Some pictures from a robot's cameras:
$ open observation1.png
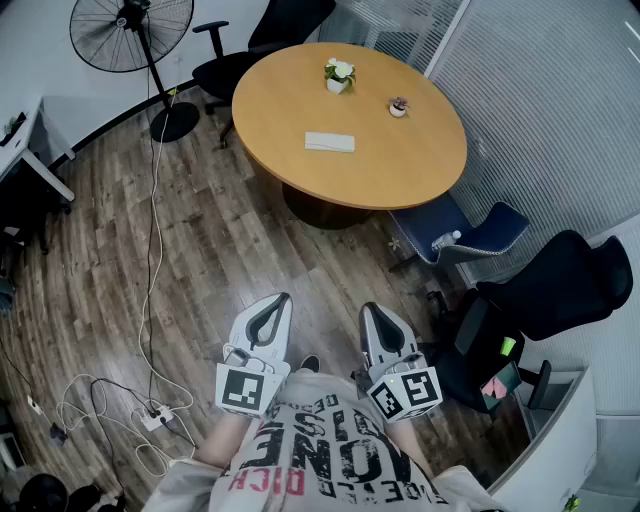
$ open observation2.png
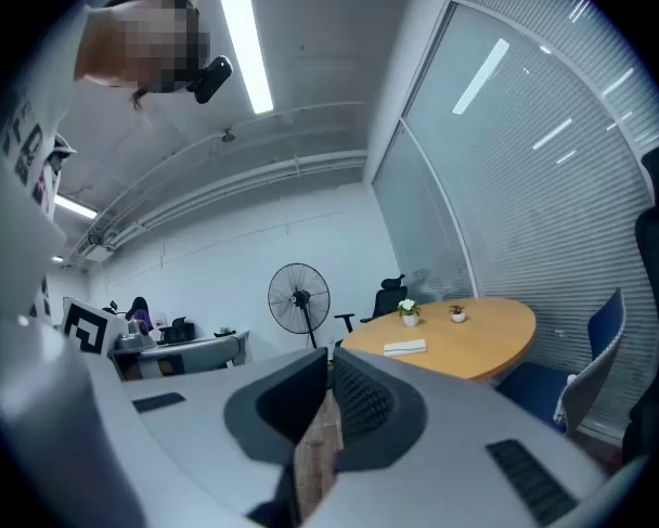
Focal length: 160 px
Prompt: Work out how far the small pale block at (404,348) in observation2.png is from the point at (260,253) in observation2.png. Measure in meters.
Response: 2.2

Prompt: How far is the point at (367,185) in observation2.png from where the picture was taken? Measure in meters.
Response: 2.4

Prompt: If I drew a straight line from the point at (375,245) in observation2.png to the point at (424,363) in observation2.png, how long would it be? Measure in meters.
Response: 1.9

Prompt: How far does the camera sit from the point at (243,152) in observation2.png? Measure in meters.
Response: 2.1

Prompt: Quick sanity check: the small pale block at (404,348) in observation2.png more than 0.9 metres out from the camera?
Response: no

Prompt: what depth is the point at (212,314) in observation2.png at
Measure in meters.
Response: 2.1

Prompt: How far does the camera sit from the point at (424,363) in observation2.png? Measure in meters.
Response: 0.4

